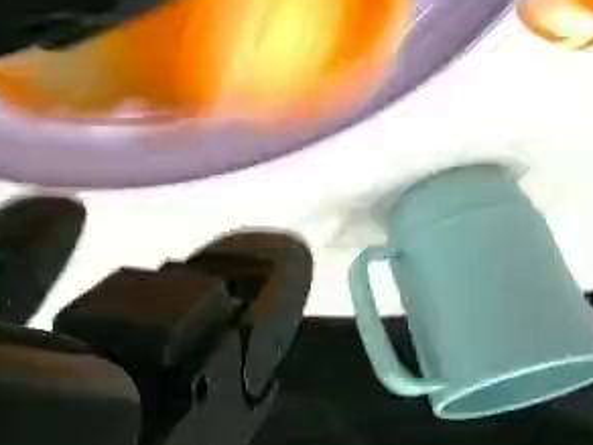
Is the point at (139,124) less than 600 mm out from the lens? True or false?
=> true
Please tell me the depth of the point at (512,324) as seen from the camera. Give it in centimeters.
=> That's 34.1 cm.
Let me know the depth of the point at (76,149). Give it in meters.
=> The depth is 0.248 m.
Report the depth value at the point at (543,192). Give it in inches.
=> 16.7 in, roughly.
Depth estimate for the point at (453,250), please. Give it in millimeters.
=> The depth is 360 mm.
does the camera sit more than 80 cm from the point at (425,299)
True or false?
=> false
